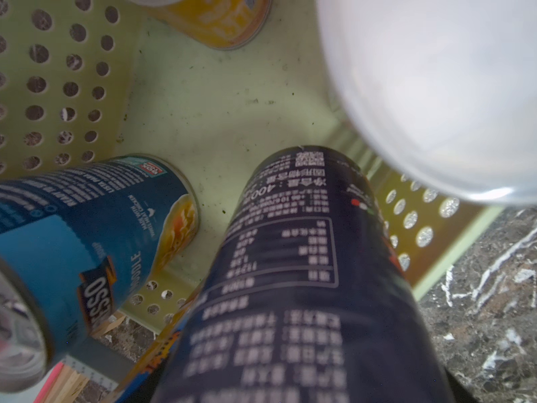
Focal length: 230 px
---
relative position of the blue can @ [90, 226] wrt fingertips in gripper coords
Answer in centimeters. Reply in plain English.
The blue can @ [90, 226] is 10.1 centimeters to the left, 2.9 centimeters up and 2.9 centimeters forward.
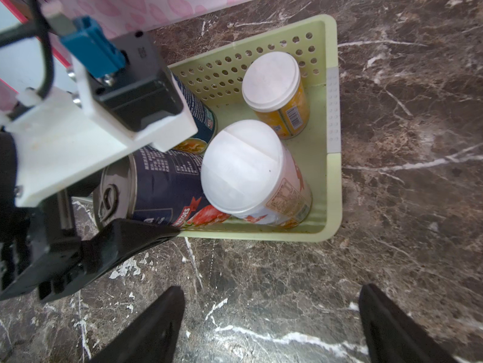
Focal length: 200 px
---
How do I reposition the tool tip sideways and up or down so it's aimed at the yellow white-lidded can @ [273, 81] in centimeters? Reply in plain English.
Shift 0.3 centimeters to the right and 8.0 centimeters up.
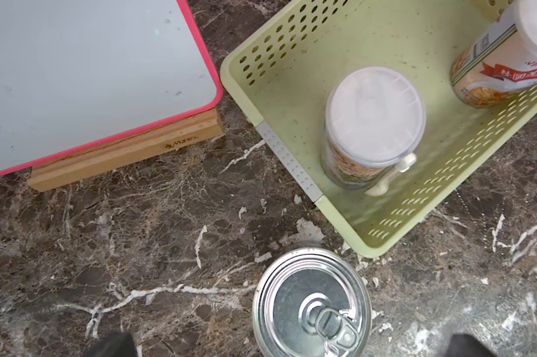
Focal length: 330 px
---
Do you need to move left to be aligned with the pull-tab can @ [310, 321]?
no
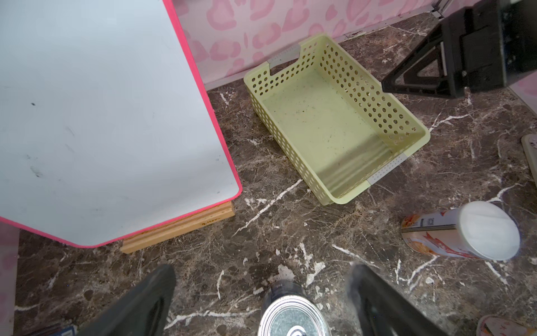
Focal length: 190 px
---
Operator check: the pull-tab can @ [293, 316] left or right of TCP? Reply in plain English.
Right!
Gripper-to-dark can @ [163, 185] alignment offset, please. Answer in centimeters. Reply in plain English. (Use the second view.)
The move is 8.0 centimeters to the left and 1.7 centimeters up.
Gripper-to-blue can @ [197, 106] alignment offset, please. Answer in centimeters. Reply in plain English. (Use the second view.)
Correction is 10.3 centimeters to the left and 4.8 centimeters up.
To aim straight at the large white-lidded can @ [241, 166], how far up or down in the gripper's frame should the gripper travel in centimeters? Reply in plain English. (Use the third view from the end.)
Jog 3.2 centimeters up.
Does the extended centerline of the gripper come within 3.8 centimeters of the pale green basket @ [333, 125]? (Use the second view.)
no
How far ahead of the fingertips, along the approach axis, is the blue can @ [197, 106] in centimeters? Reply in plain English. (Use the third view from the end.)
Looks like 23.7 centimeters.
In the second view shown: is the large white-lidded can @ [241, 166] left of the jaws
yes
